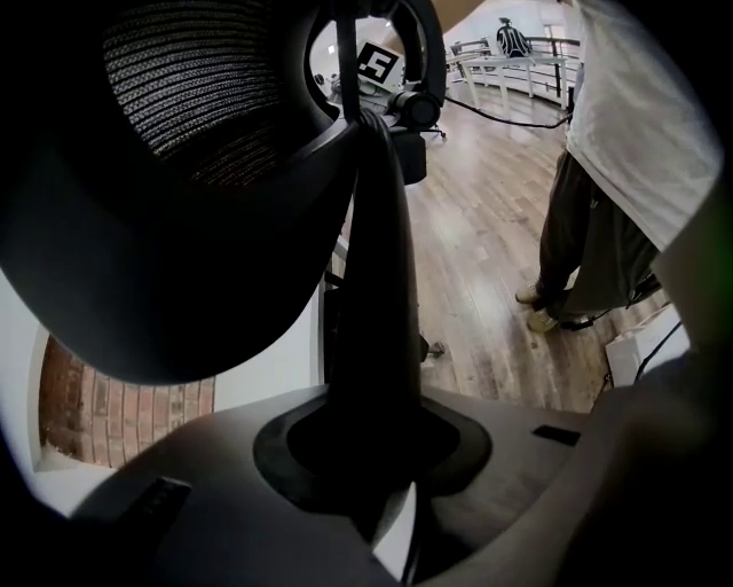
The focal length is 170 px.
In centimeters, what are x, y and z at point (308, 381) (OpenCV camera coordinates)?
(-12.5, 18.2, 32.6)

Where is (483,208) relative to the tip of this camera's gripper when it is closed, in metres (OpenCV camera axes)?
(0.890, -0.724, 1.007)

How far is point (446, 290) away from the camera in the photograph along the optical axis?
1.054 metres

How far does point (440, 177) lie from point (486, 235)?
0.884 m

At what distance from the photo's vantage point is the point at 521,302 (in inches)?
31.12

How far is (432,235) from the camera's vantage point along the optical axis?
126.3 centimetres

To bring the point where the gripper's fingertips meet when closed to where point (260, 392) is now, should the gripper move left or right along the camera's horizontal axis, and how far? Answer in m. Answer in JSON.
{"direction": "left", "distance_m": 0.244}

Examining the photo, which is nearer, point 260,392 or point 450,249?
point 260,392

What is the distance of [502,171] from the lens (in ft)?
3.709

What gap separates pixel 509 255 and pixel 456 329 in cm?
60.0

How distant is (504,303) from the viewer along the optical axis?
0.844 m

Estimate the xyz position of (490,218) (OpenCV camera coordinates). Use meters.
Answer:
(0.901, -0.559, 1.059)

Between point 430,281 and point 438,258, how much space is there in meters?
0.187

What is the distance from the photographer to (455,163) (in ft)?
4.735

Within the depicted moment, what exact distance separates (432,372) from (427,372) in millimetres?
27

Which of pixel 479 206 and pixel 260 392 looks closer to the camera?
pixel 260 392

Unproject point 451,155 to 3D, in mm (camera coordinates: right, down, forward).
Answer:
(931, -1555, 1513)

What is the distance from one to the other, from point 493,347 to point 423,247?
2.773 ft

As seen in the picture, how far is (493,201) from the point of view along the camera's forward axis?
109.1 cm

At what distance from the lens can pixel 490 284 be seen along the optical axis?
3.019 feet

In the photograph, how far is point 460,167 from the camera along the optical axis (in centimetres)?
138.1

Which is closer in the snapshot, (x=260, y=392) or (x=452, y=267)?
(x=260, y=392)

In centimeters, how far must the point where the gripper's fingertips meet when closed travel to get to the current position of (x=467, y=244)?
125.7

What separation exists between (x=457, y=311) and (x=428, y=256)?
461mm

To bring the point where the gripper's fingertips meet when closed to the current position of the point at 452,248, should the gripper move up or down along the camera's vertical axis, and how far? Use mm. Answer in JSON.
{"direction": "up", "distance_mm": 380}
